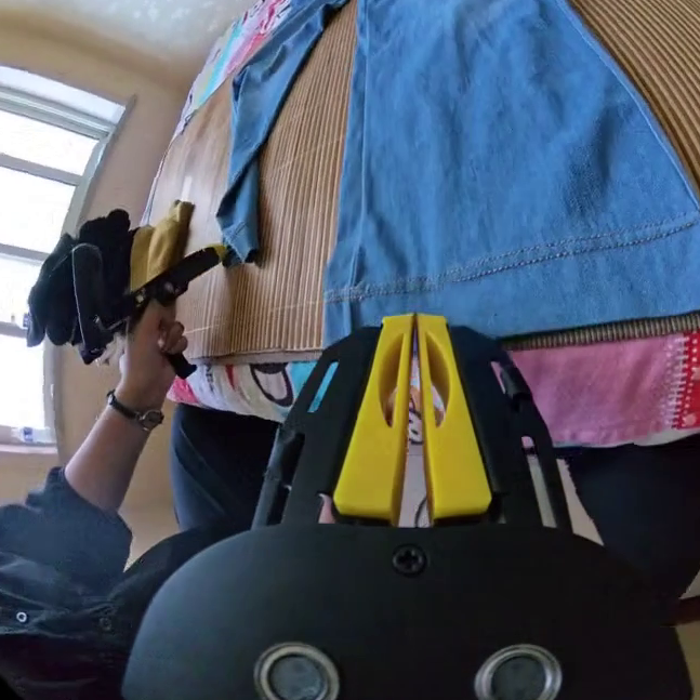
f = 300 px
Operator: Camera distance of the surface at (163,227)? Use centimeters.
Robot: around 55.8 centimeters
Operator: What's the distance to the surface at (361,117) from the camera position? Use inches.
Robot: around 10.3 inches
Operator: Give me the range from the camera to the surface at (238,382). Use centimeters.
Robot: around 35.2 centimeters
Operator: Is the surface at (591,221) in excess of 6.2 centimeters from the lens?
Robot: yes
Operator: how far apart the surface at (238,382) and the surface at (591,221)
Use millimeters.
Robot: around 366 millimeters
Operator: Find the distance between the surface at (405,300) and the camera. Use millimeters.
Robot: around 204 millimeters
